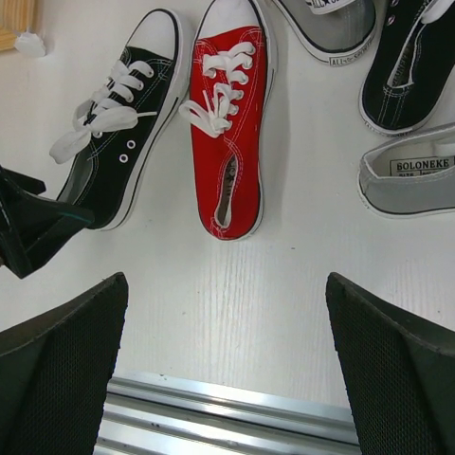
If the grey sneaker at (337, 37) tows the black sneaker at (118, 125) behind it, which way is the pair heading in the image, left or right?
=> right
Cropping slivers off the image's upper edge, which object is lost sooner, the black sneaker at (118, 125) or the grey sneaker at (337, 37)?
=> the grey sneaker
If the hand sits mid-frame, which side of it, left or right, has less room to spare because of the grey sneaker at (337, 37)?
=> right
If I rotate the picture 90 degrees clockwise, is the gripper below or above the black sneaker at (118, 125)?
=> below
